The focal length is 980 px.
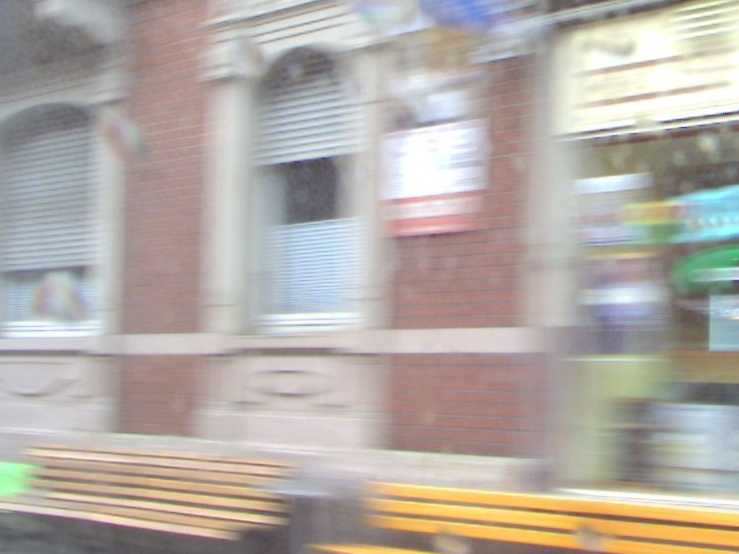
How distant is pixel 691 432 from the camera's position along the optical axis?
5706 mm

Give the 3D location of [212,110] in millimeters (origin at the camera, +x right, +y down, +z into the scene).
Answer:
(-1172, -1226, 8020)

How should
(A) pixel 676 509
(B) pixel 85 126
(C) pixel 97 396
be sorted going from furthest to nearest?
(B) pixel 85 126
(C) pixel 97 396
(A) pixel 676 509

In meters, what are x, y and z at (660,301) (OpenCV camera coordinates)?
(1.84, 0.14, 6.03)

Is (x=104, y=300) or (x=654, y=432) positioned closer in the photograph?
(x=654, y=432)

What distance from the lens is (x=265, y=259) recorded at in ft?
25.7

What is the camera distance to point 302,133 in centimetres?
759

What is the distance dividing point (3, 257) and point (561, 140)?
6.20 meters

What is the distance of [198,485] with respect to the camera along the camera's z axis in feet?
23.8

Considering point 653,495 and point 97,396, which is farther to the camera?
point 97,396

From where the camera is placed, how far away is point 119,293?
28.0ft

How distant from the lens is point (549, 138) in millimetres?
5953

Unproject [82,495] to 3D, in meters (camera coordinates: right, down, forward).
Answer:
(-2.19, 1.64, 8.01)

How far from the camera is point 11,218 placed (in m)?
10.0

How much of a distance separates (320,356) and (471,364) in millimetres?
1294

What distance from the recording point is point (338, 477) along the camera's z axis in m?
6.64

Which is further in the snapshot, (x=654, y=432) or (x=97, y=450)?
(x=97, y=450)

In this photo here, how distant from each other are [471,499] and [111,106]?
15.7 ft

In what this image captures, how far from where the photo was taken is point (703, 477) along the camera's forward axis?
5.69 m

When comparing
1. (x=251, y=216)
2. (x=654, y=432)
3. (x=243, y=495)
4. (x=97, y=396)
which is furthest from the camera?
(x=97, y=396)

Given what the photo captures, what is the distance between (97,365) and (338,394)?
2645 mm

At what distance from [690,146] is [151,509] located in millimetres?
4581

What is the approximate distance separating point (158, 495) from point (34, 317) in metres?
3.15
